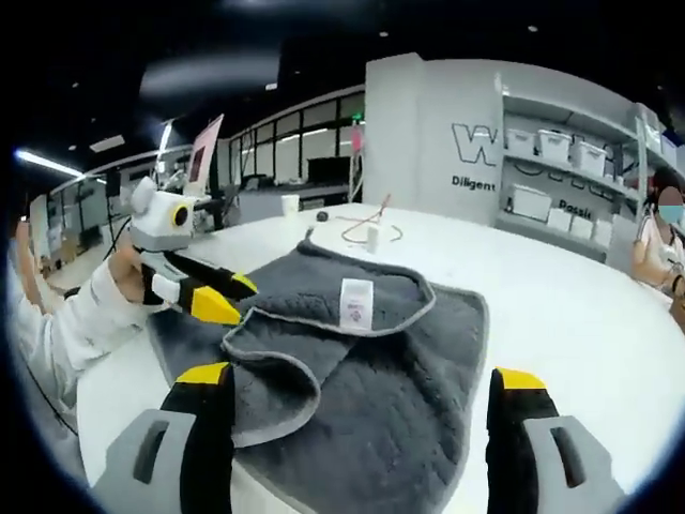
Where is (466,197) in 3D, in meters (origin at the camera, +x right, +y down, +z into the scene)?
(1.258, -0.759, 2.213)

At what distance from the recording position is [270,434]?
0.407 ft

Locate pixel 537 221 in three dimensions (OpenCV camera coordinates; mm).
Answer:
(1629, -395, 1475)

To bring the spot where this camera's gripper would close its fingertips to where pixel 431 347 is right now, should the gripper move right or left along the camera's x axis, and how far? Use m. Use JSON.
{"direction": "right", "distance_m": 0.071}

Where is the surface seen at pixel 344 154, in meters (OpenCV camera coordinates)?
(-0.142, -1.819, 3.392)

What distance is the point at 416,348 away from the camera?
0.208 metres

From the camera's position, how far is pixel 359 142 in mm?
2446

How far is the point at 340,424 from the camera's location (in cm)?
14.0

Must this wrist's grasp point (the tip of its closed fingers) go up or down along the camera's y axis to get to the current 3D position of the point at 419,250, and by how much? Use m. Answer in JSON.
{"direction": "up", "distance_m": 0.092}

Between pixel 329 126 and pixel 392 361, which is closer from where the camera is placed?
pixel 392 361

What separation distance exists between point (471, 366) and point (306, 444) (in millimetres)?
167

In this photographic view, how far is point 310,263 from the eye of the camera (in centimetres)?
38.7

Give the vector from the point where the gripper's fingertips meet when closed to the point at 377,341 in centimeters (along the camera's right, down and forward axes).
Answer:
(1.4, 2.2, 9.7)

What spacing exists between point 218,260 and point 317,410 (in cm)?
40.4

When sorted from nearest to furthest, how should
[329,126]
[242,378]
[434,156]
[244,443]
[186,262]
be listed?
[244,443] < [242,378] < [186,262] < [434,156] < [329,126]

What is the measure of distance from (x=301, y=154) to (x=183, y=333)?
4.299 m

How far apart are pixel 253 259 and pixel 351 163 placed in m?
2.478

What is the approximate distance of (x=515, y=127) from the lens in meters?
1.553

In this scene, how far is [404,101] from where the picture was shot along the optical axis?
7.009 feet

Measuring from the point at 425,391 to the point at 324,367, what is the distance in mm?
91

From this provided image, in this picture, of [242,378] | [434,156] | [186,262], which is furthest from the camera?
[434,156]

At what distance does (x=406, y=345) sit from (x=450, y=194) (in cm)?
250.4

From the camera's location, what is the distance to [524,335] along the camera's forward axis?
0.221 metres

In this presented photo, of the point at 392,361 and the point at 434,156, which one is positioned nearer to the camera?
the point at 392,361

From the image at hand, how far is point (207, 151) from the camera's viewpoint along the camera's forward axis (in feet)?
1.633

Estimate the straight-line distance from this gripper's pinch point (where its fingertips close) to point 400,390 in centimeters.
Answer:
7.4

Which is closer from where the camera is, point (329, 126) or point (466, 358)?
point (466, 358)
